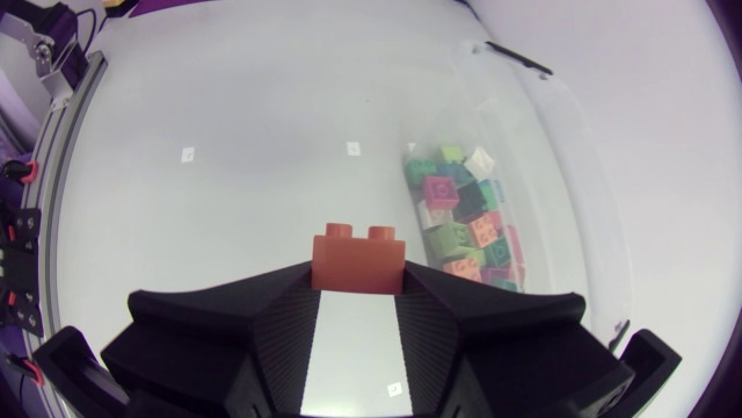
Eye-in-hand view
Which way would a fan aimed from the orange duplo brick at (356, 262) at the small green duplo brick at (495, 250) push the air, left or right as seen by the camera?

right

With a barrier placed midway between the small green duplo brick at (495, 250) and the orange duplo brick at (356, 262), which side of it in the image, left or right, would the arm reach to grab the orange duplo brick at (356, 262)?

left

